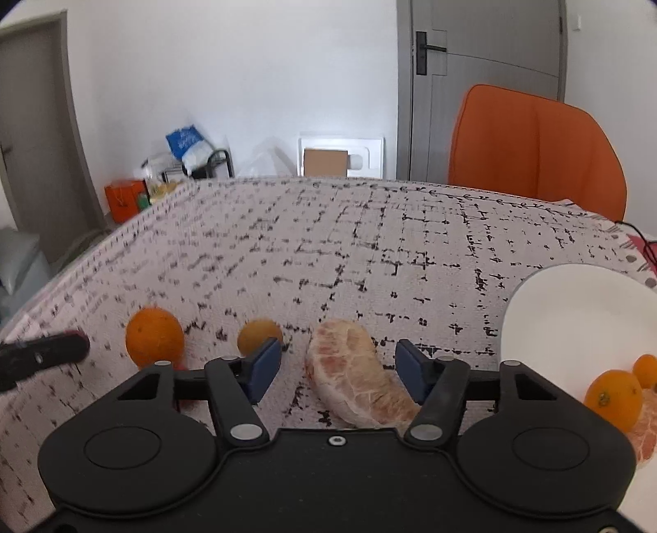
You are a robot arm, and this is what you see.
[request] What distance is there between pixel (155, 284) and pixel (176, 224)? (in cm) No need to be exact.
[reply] 13 cm
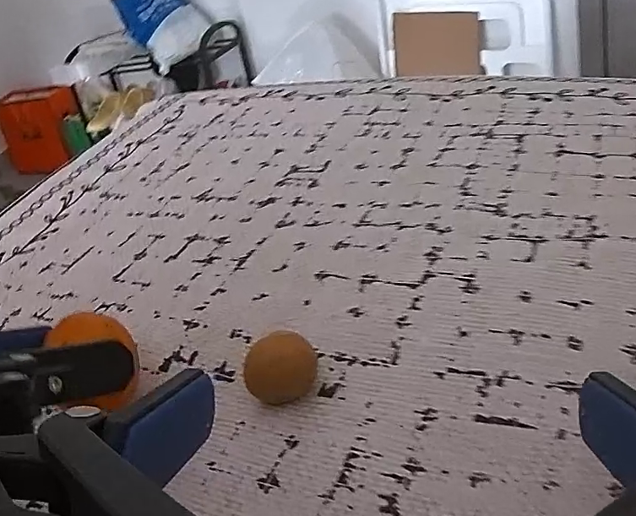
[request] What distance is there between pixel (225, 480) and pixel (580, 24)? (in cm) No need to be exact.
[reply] 158 cm
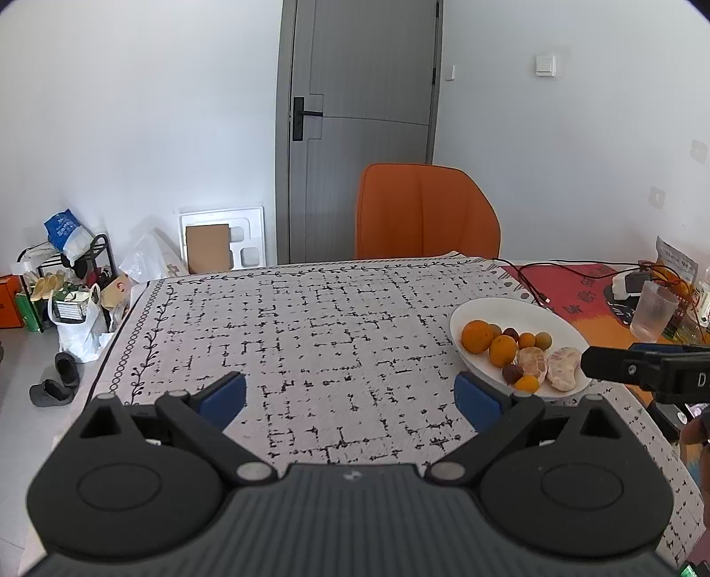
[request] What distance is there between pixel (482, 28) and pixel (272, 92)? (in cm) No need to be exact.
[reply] 110 cm
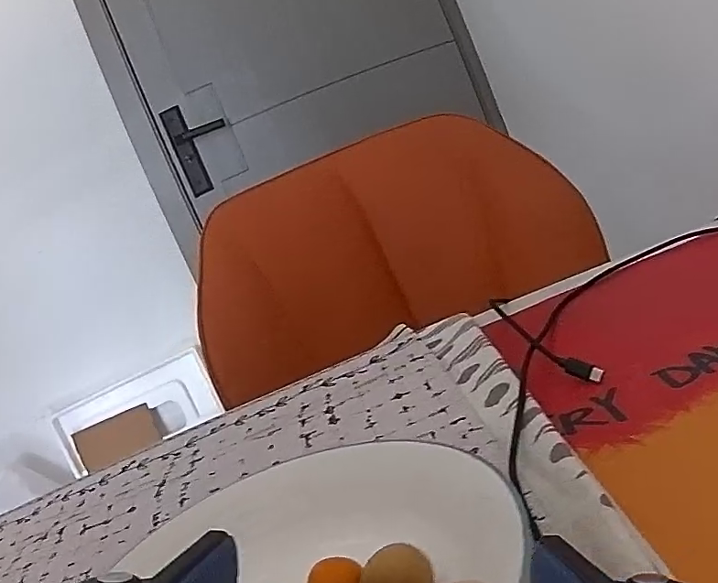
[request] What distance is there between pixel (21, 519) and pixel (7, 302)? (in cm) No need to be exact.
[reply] 135 cm
